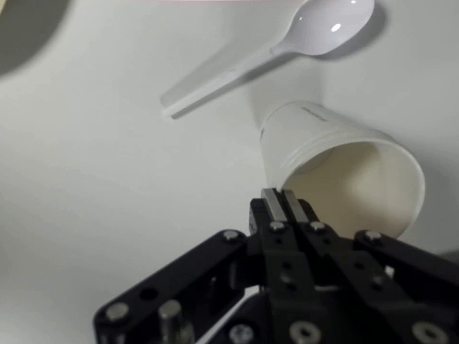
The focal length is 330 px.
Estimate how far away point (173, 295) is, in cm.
8.9
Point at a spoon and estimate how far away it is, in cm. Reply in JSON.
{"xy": [330, 20], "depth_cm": 21.9}
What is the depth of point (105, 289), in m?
0.34
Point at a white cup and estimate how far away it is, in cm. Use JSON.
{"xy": [344, 187], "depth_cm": 23.2}
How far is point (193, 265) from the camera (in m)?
0.10
